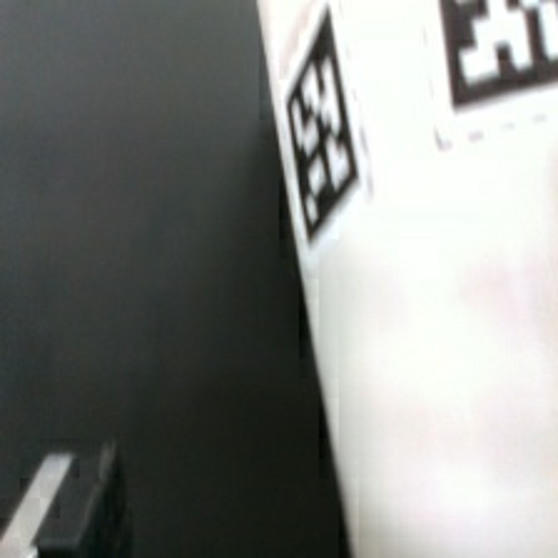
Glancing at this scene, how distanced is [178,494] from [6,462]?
4.7 cm

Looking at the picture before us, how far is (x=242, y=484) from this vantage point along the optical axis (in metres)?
0.112

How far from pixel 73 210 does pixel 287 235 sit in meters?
0.070

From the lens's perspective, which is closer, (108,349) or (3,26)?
(108,349)

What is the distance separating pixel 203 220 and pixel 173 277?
15 mm

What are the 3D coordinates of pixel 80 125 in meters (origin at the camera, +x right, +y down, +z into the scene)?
(-0.069, -0.029, 0.135)

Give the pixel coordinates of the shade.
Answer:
(437,325)

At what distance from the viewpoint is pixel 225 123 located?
0.141 meters

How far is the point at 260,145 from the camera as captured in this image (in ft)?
0.458

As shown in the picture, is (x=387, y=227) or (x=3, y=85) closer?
(x=387, y=227)

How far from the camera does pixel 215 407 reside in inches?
4.58

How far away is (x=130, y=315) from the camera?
12.1cm

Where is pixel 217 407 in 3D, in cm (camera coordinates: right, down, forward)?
(-1.9, 2.2, 11.6)

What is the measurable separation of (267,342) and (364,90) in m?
0.062

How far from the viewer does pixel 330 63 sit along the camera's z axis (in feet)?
0.257

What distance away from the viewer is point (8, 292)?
0.119 metres

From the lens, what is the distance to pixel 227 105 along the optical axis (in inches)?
5.61
